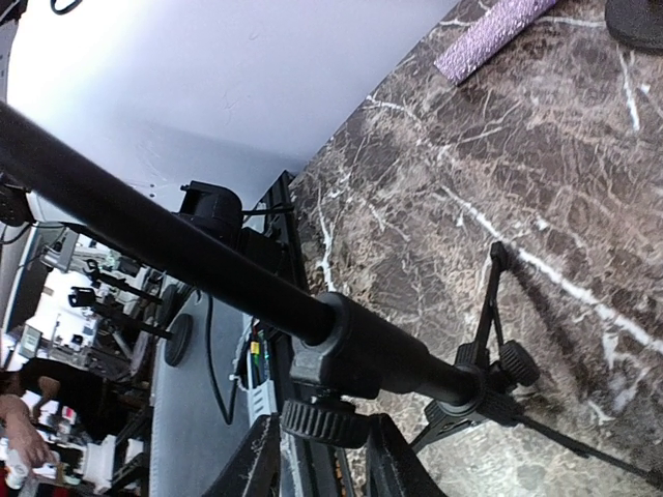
To bring the purple glitter mic at (510, 16) and the gripper together by moving only the purple glitter mic at (510, 16), which way should it go in the camera view: left or right? Answer: left
Which half of the photo would a careless crop have to discard to lose the purple glitter mic at (510, 16), left or right? Answer: right
